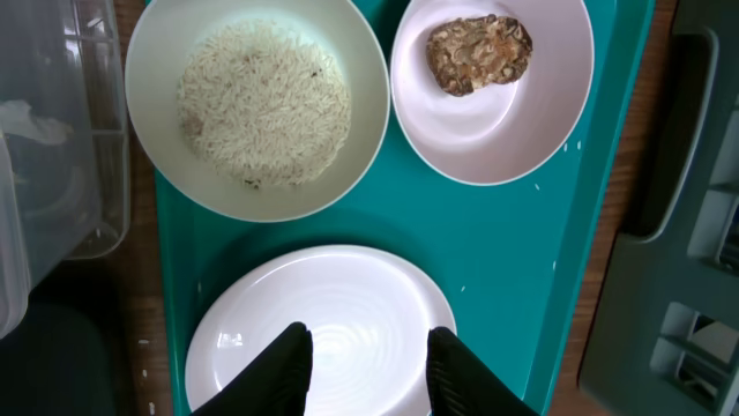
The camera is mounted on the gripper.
Does aligning the hand with the small white bowl near <178, 22> involve moving right?
Options: No | Yes
-> No
Does aligning the hand with the teal tray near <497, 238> involve moving right?
Options: No | Yes
-> Yes
Straight-line distance, gripper fingertips to the plate near <367, 302>?
Options: 39 cm | 85 cm | 18 cm
-> 18 cm
What's the distance from my viewpoint to the teal tray?
Options: 28 cm | 16 cm | 9 cm
-> 28 cm
gripper cam: up or down to line up with the small white bowl near <178, 22>?
Options: down | up
-> up
How far is the small white bowl near <178, 22> in front of your fingers, counting only the gripper's forward direction?
Options: 54 cm | 11 cm | 24 cm | 5 cm
-> 11 cm
